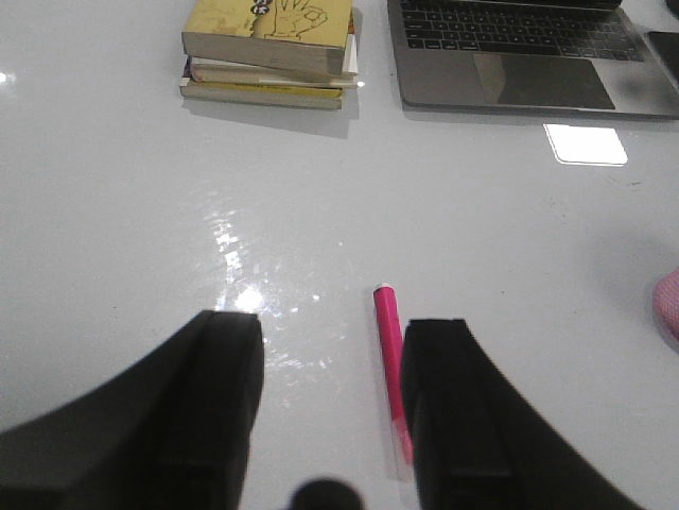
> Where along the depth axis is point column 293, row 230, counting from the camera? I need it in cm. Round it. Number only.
42
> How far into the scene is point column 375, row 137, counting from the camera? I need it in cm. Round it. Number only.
49
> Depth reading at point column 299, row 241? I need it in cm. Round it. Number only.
41
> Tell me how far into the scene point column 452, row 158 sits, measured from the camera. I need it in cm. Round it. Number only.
48
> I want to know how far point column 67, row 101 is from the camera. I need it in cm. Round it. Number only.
48
